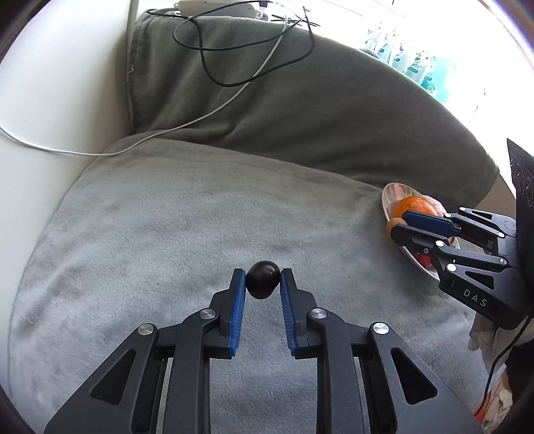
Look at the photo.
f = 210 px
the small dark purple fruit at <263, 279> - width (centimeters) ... 1.8
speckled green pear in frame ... no
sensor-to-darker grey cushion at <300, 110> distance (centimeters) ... 25.6
